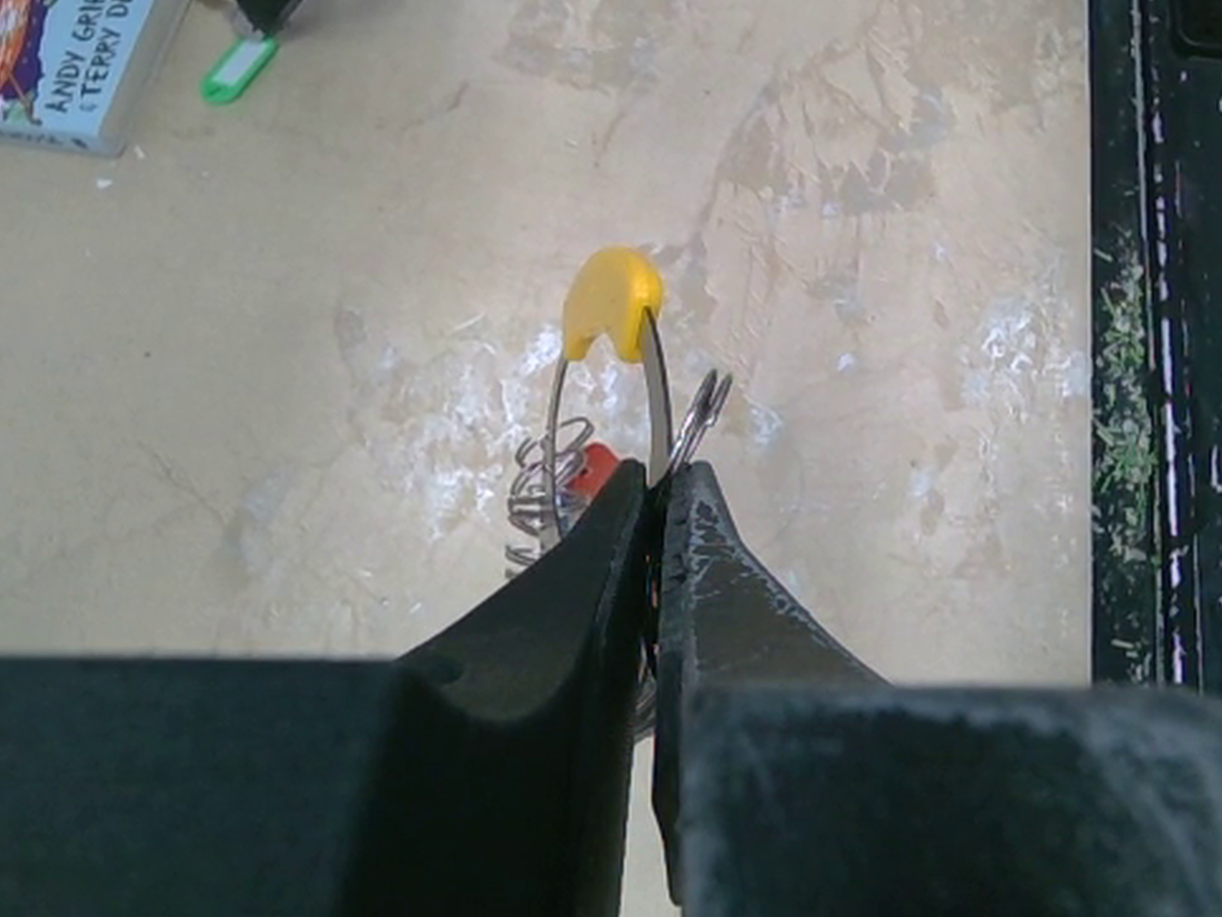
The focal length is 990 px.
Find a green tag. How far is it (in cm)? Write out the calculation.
Location: (248, 59)
Endpoints: (211, 100), (263, 39)
Apparent size = √((263 − 211)² + (100 − 39)²) = 80 px
Real size ≈ 4.0 cm
Distance from the camera = focal length × real size / apparent size = 990 × 4.0 / 80 = 49.5 cm
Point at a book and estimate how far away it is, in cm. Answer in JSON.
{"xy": [41, 8], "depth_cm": 48.3}
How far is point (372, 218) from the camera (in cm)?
46.0
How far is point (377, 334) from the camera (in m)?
0.438
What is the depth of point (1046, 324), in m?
0.442
